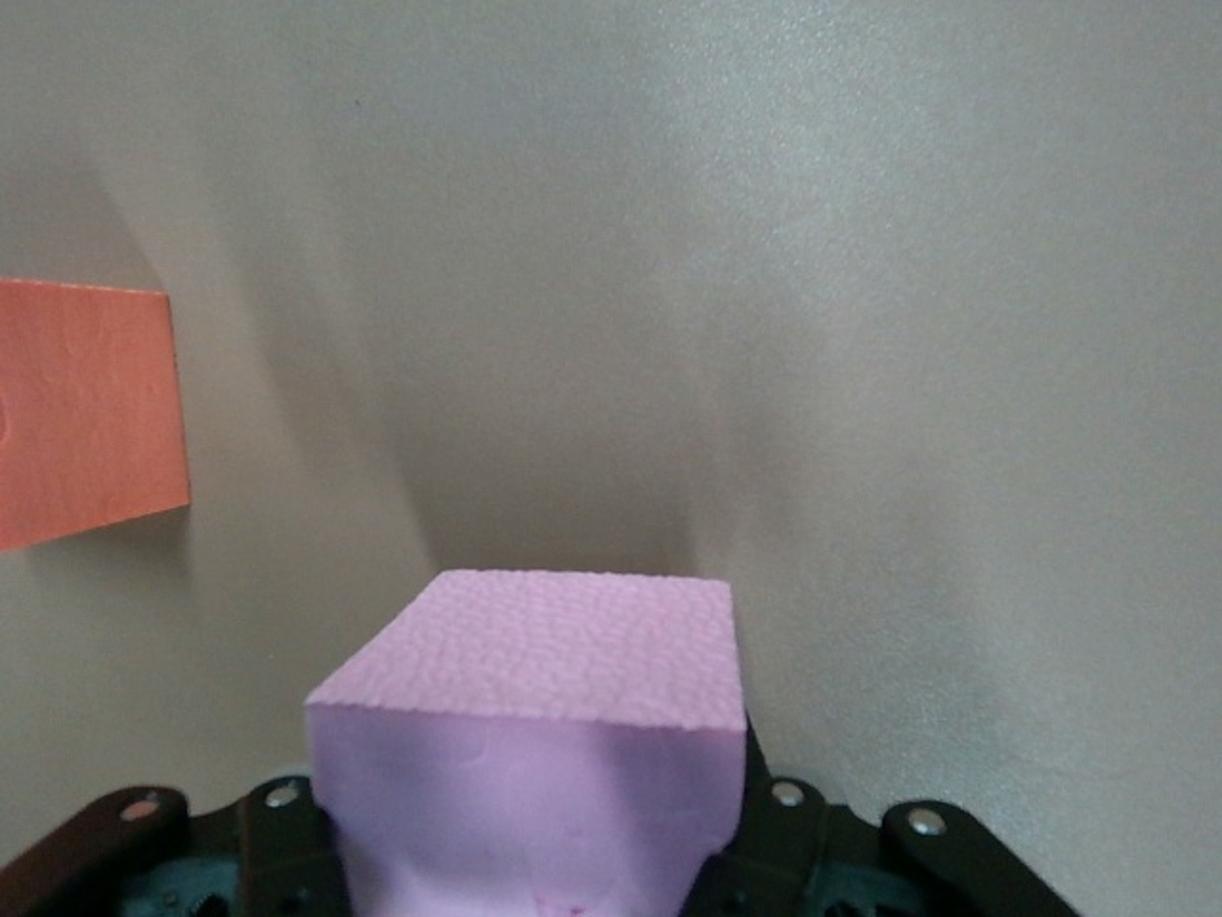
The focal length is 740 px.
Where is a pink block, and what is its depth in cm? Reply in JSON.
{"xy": [527, 746], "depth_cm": 9.9}
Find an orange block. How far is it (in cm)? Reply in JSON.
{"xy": [90, 411], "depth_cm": 18.6}
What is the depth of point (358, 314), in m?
0.200
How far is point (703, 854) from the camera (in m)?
0.100
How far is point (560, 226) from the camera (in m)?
0.186
